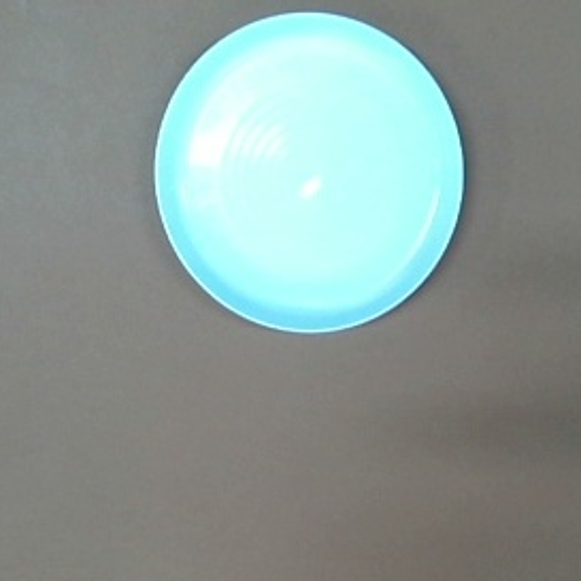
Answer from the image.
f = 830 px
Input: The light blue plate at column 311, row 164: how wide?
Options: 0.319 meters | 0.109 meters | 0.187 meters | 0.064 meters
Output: 0.187 meters
